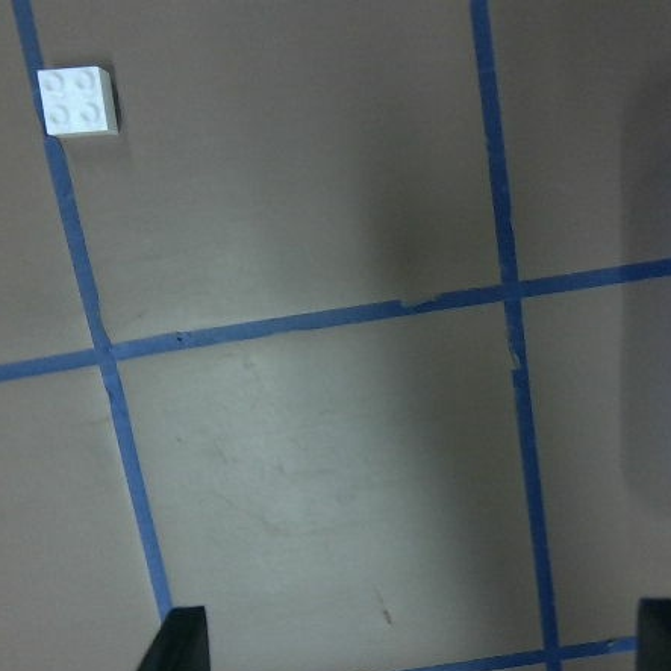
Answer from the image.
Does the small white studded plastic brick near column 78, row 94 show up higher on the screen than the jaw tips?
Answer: yes
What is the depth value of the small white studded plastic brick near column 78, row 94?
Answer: 0.368 meters
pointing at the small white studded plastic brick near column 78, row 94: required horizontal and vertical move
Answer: left 0.163 meters, up 0.175 meters
